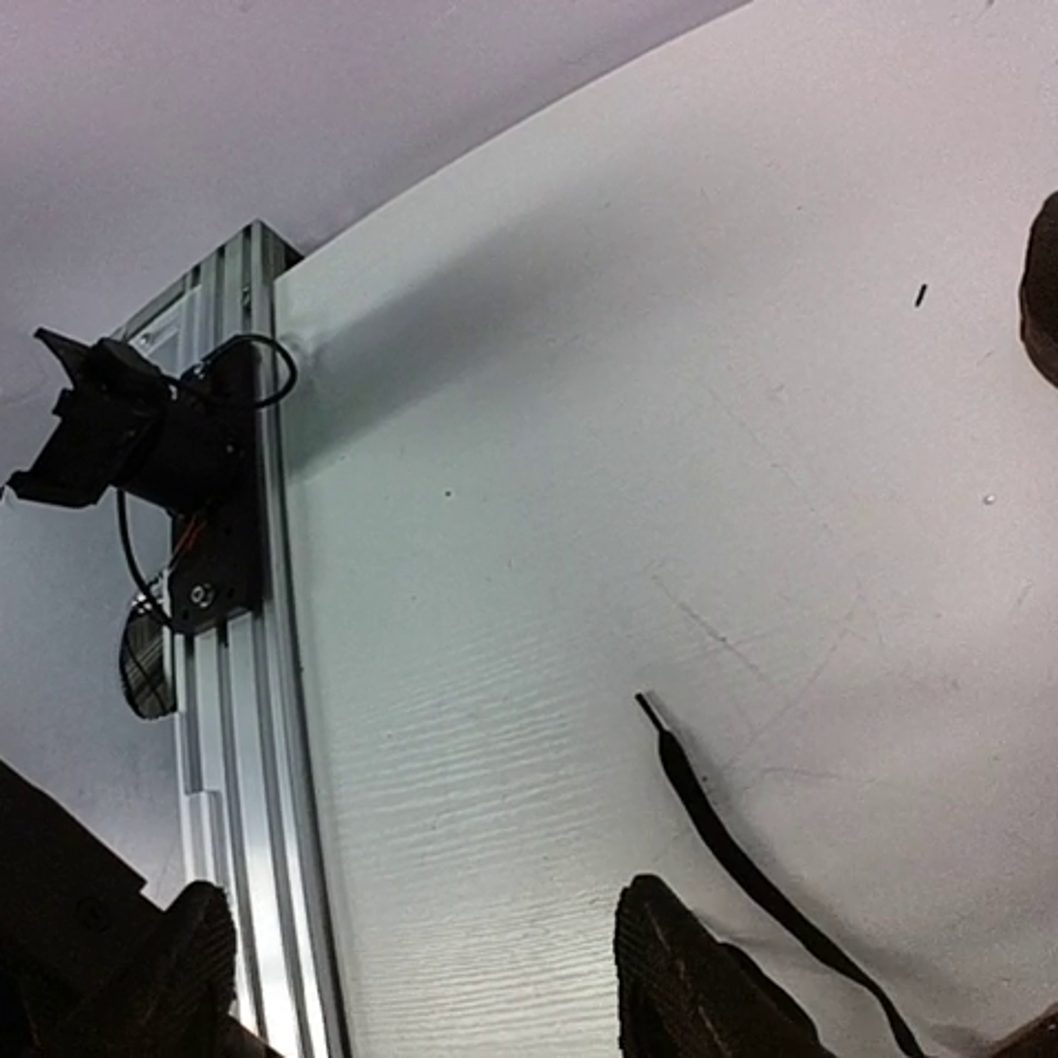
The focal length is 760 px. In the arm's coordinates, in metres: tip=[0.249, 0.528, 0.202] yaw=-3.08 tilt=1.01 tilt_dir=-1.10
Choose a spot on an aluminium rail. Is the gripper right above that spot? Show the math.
Aluminium rail: at (245, 730)
Going straight down, the gripper lands at: (722, 855)
Gap right in the picture ≈ -0.240 m
Gap up in the picture ≈ 0.071 m
Picture right, in the arm's axes = (cos(yaw), sin(yaw)) = (cos(-3.08), sin(-3.08)) = (-0.998, -0.062)
Picture up, in the arm's axes = (-sin(yaw), cos(yaw)) = (0.062, -0.998)
Move = gap right × picture right + gap up × picture up = -0.240 × (-0.998, -0.062) + 0.071 × (0.062, -0.998) = (0.244, -0.056) m
Goal = tip + move = (0.249, 0.528) + (0.244, -0.056) = (0.493, 0.472) m
Length of the move = √(0.244² + (-0.056)²) = 0.250 m
Lined up (within 0.02 m)? 0.250 ≥ 0.02, so no
